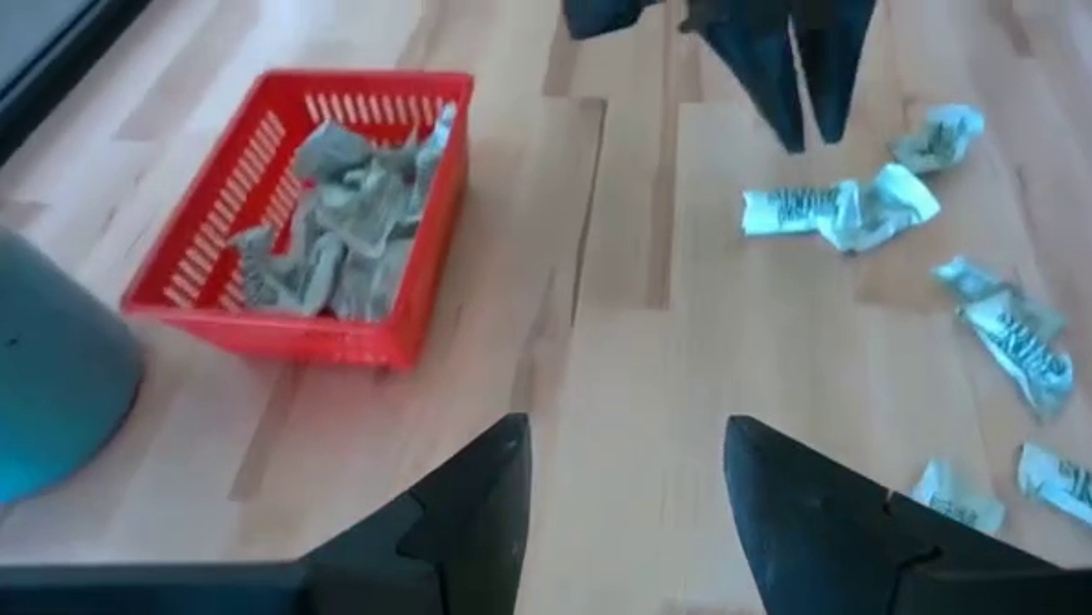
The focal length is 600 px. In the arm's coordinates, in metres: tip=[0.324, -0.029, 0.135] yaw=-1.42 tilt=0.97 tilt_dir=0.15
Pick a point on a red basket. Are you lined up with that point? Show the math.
Red basket: pixel (185, 293)
Where the gripper would land if lowered vertically: (607, 602)
Offset right in the image ≈ -0.177 m
Offset up in the image ≈ 0.115 m
Image right, in the arm's axes = (cos(yaw), sin(yaw)) = (cos(-1.42), sin(-1.42)) = (0.150, -0.989)
Image up, in the arm's axes = (-sin(yaw), cos(yaw)) = (0.989, 0.150)
Move = offset right · image right + offset up · image up = -0.177 · (0.150, -0.989) + 0.115 · (0.989, 0.150) = (0.087, 0.192) m
Target = tip + move = (0.324, -0.029) + (0.087, 0.192) = (0.411, 0.163) m
Length of the move = √(0.087² + 0.192²) = 0.211 m
Lined up (within 0.02 m)? 0.211 ≥ 0.02, so no
